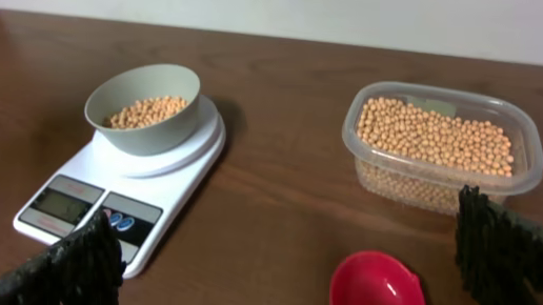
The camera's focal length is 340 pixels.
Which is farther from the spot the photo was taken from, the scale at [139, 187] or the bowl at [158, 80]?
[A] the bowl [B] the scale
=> [A] the bowl
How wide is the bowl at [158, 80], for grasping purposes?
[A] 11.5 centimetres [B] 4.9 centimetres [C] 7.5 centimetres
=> [A] 11.5 centimetres
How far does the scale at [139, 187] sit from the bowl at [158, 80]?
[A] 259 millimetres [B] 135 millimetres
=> [B] 135 millimetres
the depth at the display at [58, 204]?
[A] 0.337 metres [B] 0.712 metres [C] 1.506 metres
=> [A] 0.337 metres
